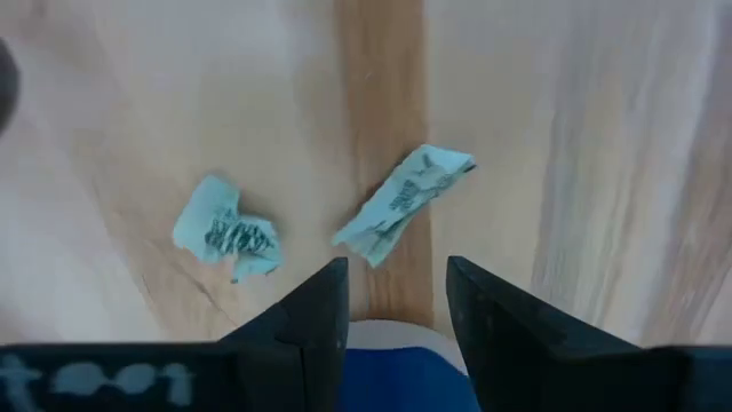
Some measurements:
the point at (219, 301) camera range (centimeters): 17
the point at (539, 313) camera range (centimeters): 7
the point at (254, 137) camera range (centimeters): 13
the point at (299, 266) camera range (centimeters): 16
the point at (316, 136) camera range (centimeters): 13
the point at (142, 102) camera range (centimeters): 13
